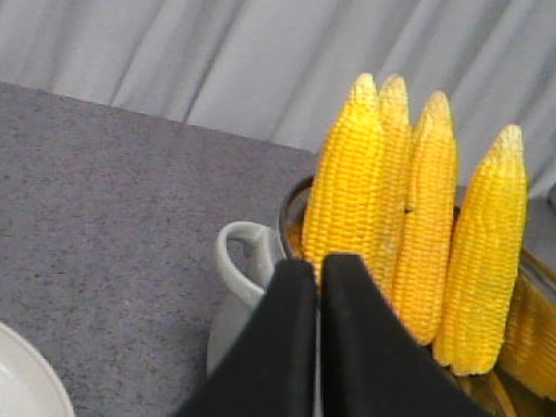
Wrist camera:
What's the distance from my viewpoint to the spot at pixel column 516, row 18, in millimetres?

847 mm

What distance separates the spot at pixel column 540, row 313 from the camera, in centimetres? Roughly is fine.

53 cm

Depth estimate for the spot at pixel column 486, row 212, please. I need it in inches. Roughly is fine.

20 in

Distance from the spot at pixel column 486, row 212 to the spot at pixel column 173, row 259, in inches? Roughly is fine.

10 in

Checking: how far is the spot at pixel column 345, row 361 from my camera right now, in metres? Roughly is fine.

0.09 m

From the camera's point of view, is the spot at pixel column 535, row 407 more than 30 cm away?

yes

